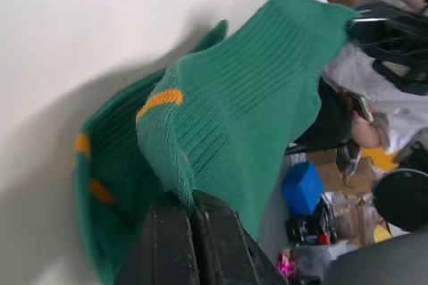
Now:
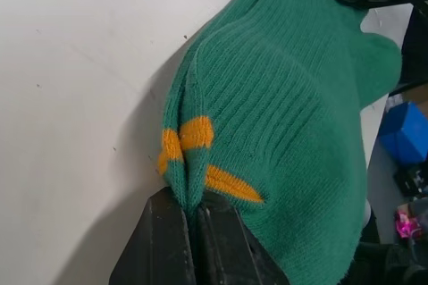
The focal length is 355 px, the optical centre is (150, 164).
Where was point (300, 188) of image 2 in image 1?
hidden
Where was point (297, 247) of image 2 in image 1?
hidden
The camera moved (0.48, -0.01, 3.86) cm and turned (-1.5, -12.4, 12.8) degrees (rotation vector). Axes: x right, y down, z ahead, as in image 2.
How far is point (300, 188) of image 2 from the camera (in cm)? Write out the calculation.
Match in image 1: hidden, so can't triangulate
Depth by eye ≈ 11.3 cm
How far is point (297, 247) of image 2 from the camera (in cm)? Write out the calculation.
Match in image 1: hidden, so can't triangulate
Depth by eye ≈ 10.5 cm
